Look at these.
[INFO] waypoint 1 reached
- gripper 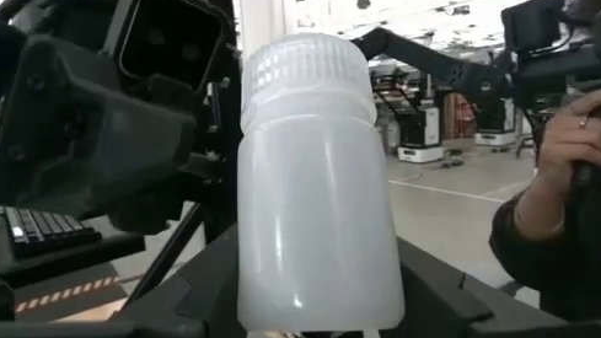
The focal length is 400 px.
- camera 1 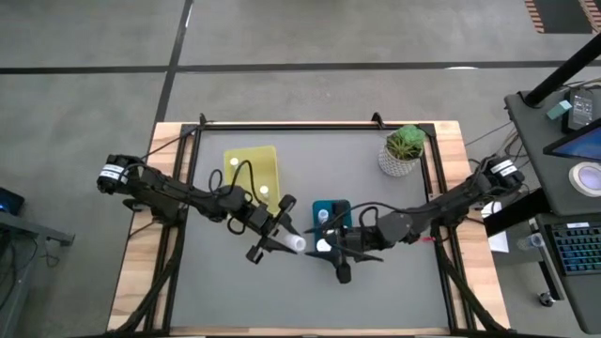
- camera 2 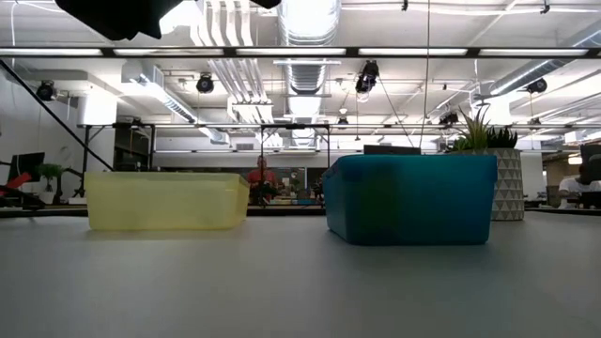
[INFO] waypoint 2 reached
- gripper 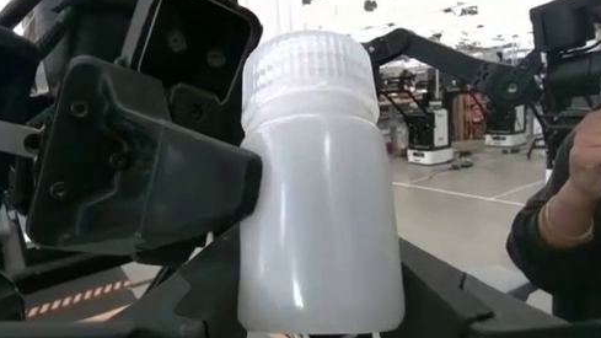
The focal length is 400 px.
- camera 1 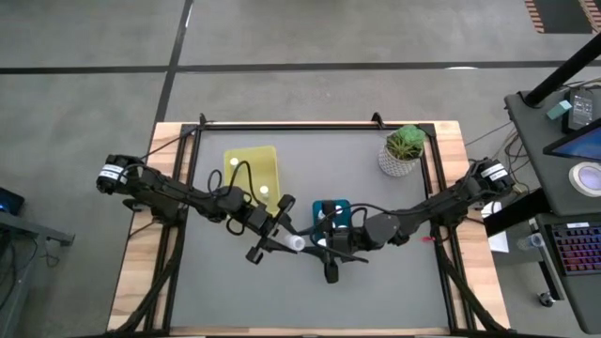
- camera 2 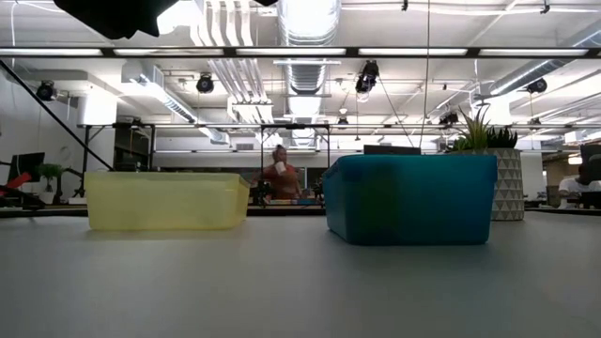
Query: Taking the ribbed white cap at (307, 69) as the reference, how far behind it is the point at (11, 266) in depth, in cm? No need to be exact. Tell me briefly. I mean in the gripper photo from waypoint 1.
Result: Roughly 57cm farther from the camera.
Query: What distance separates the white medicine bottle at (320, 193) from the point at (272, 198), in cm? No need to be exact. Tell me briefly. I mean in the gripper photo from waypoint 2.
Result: My estimate is 1cm.
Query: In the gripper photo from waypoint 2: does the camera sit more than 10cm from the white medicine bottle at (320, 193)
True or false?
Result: False
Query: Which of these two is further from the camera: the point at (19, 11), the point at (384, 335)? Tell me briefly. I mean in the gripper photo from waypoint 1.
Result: The point at (19, 11).
